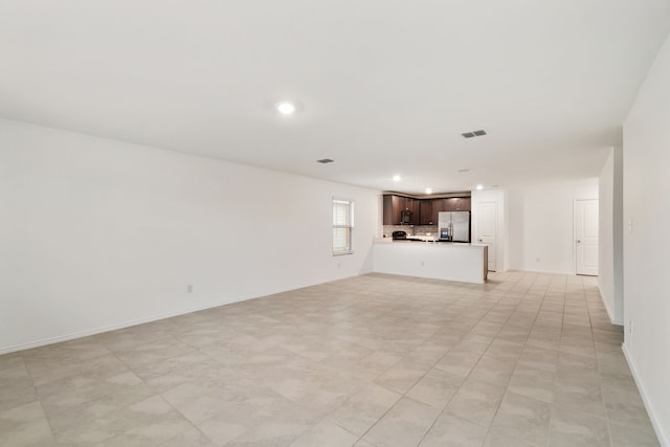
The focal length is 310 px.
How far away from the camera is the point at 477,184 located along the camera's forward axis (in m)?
7.92

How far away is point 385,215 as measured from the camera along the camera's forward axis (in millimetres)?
9320

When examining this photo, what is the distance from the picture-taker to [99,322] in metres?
3.88

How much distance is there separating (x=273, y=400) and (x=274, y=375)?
0.40 meters

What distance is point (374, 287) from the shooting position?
6.74 metres

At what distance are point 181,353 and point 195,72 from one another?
2.70 meters

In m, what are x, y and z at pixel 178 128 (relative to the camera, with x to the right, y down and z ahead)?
(-1.76, -1.07, 3.53)

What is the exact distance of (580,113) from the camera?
9.80 ft

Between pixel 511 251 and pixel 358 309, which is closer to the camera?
pixel 358 309

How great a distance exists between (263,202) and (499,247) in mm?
6762

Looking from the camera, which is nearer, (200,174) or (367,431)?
(367,431)

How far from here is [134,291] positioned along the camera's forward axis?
13.8ft

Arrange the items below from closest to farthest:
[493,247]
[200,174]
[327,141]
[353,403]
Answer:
1. [353,403]
2. [327,141]
3. [200,174]
4. [493,247]

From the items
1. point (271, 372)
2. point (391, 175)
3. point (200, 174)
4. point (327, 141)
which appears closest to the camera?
point (271, 372)

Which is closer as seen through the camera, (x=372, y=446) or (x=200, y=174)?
(x=372, y=446)

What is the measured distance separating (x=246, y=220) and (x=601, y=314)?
5.79 m

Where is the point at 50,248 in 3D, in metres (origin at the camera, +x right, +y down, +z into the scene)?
(-3.20, 0.28, 3.53)

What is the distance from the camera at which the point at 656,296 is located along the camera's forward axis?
2066 millimetres

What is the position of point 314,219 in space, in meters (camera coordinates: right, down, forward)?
(-0.46, -0.09, 6.99)

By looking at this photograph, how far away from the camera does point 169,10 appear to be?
1608mm

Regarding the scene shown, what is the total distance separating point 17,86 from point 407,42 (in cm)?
305

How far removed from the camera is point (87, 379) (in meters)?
2.71

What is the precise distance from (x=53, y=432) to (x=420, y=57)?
133 inches
